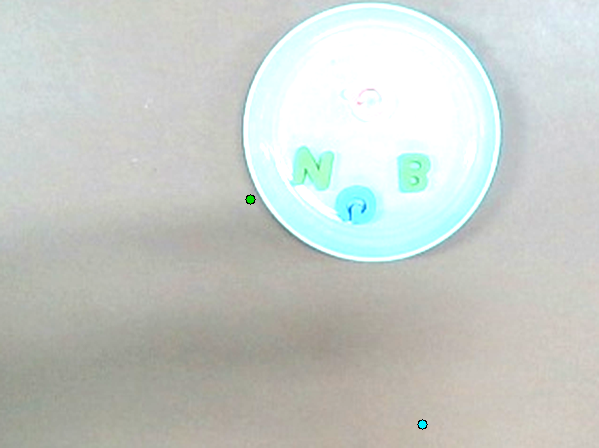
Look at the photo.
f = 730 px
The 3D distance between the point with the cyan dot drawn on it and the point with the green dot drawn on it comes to 9 inches.
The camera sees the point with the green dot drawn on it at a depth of 24 inches.
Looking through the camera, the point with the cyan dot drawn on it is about 24 inches away.
